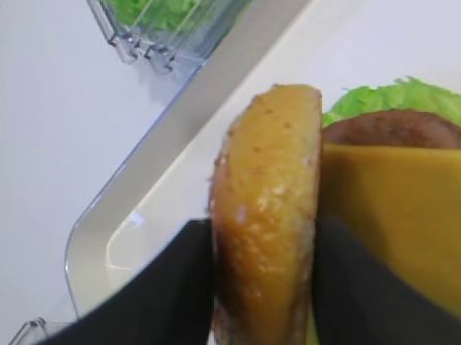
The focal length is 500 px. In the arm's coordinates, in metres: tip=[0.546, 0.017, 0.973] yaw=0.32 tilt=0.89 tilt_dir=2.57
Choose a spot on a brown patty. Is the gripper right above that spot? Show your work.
Brown patty: pixel (395, 128)
Where the gripper would land: (261, 273)
Gap right in the image ~ 0.013 m
Gap up in the image ~ 0.051 m
Image right, in the arm's axes = (cos(yaw), sin(yaw)) = (cos(0.32), sin(0.32)) = (0.949, 0.315)
Image up, in the arm's axes = (-sin(yaw), cos(yaw)) = (-0.315, 0.949)
Move = gap right * image right + gap up * image up = 0.013 * (0.949, 0.315) + 0.051 * (-0.315, 0.949) = (-0.004, 0.052) m
Target = tip + move = (0.546, 0.017) + (-0.004, 0.052) = (0.542, 0.069) m
Length of the move = sqrt((-0.004)**2 + 0.052**2) = 0.052 m
Lined up (within 0.02 m)? 0.052 >= 0.02, so no
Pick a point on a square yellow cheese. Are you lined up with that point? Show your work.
Square yellow cheese: pixel (431, 227)
Where the gripper would land: (261, 273)
Gap right in the image ~ 0.021 m
Gap up in the image ~ 0.016 m
Image right, in the arm's axes = (cos(yaw), sin(yaw)) = (cos(0.32), sin(0.32)) = (0.949, 0.315)
Image up, in the arm's axes = (-sin(yaw), cos(yaw)) = (-0.315, 0.949)
Move = gap right * image right + gap up * image up = 0.021 * (0.949, 0.315) + 0.016 * (-0.315, 0.949) = (0.015, 0.022) m
Target = tip + move = (0.546, 0.017) + (0.015, 0.022) = (0.561, 0.039) m
Length of the move = sqrt(0.015**2 + 0.022**2) = 0.027 m
Lined up (within 0.02 m)? 0.027 >= 0.02, so no
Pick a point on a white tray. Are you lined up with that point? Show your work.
White tray: pixel (103, 254)
Where the gripper would land: (261, 273)
Gap right in the image ~ -0.225 m
Gap up in the image ~ 0.026 m
Image right, in the arm's axes = (cos(yaw), sin(yaw)) = (cos(0.32), sin(0.32)) = (0.949, 0.315)
Image up, in the arm's axes = (-sin(yaw), cos(yaw)) = (-0.315, 0.949)
Move = gap right * image right + gap up * image up = -0.225 * (0.949, 0.315) + 0.026 * (-0.315, 0.949) = (-0.222, -0.046) m
Target = tip + move = (0.546, 0.017) + (-0.222, -0.046) = (0.324, -0.029) m
Length of the move = sqrt((-0.222)**2 + (-0.046)**2) = 0.227 m
Lined up (within 0.02 m)? 0.227 >= 0.02, so no
